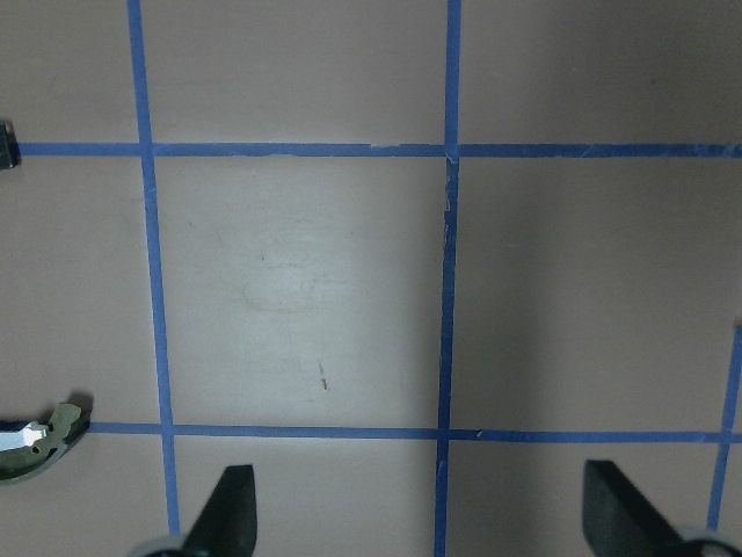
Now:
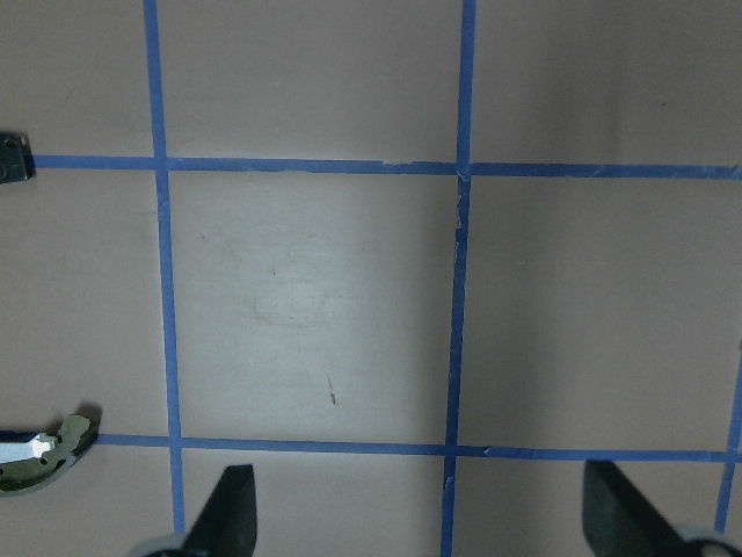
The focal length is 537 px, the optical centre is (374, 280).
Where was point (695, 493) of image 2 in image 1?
[689, 475]
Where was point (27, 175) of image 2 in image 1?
[12, 163]
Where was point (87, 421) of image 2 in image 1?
[78, 410]
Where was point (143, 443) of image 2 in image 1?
[135, 431]
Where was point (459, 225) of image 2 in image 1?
[448, 208]
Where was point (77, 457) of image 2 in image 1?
[68, 446]
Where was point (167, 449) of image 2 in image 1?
[159, 437]
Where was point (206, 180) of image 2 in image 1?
[193, 165]
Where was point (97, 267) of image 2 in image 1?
[85, 255]
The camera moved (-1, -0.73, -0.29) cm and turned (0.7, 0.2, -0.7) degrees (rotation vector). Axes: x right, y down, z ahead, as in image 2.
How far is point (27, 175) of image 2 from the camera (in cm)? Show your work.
In image 1: (12, 163)
Lens distortion: small
Corrected for the turn = (12, 163) rotated by (-0.7, -0.2, 0.7) degrees = (12, 165)
Shift in x = 12 - 27 = -15 px
Pixels from centre = 12 - 374 = -362 px
Depth = (focal length × move right - pixels from centre × move ahead) / shift = (537 × (-1) - (-362) × (-0.29)) / (-15) = (-537 - 104.98) / (-15) = -641.98 / (-15) = 42.8 cm
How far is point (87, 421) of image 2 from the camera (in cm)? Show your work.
In image 1: (78, 410)
Lens distortion: small
Corrected for the turn = (78, 410) rotated by (-0.7, -0.2, 0.7) degrees = (73, 414)
Shift in x = 73 - 87 = -14 px
Pixels from centre = 73 - 374 = -301 px
Depth = (focal length × move right - pixels from centre × move ahead) / shift = (537 × (-1) - (-301) × (-0.29)) / (-14) = (-537 - 87.29) / (-14) = -624.29 / (-14) = 44.6 cm
